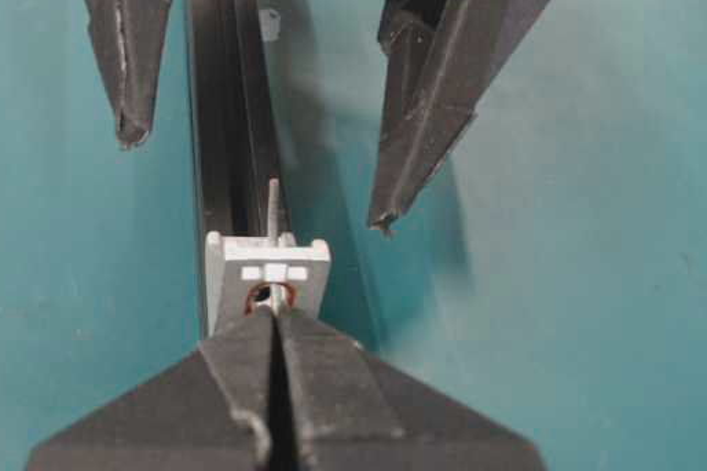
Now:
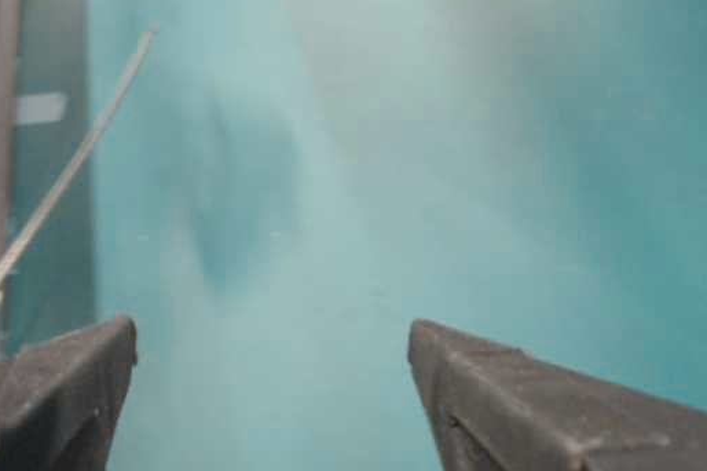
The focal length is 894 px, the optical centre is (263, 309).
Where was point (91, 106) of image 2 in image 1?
[316, 24]
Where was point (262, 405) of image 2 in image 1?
[578, 394]
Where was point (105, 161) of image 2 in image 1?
[342, 88]
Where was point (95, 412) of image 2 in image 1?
on the gripper
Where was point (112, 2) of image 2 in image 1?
out of view
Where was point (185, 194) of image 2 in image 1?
hidden
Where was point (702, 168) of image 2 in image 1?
out of view
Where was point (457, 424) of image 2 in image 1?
on the gripper
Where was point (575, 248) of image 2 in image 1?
out of view
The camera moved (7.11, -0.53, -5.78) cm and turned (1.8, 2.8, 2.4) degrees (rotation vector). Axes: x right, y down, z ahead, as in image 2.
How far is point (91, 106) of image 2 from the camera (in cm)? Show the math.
In image 1: (316, 24)
Lens distortion: small
Without the rotation = (316, 24) rotated by (-1.8, -2.8, -2.4) degrees = (261, 54)
Shift in x = 261 − 91 = 170 px
Pixels from centre = 261 − 263 = -2 px
Depth = (focal length × move right − pixels from centre × move ahead) ÷ shift = (894 × 7.11 − (-2) × (-5.78)) ÷ 170 = (6356.34 − 11.56) ÷ 170 = 6344.78 ÷ 170 = 37.3 cm
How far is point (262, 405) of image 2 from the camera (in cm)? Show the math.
In image 1: (578, 394)
Lens distortion: small
Without the rotation = (578, 394) rotated by (-1.8, -2.8, -2.4) degrees = (534, 409)
Shift in x = 534 − 262 = 272 px
Pixels from centre = 534 − 263 = 271 px
Depth = (focal length × move right − pixels from centre × move ahead) ÷ shift = (894 × 7.11 − 271 × (-5.78)) ÷ 272 = (6356.34 − (-1566.38)) ÷ 272 = 7922.72 ÷ 272 = 29.1 cm
